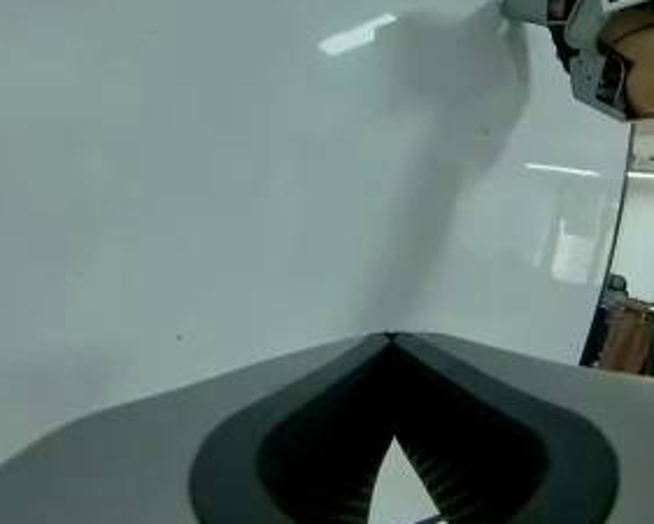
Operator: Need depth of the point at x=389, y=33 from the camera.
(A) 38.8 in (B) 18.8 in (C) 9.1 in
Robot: C
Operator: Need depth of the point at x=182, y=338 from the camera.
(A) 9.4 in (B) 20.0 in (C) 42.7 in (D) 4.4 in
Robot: A
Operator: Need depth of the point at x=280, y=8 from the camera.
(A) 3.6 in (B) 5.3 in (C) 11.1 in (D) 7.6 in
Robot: D
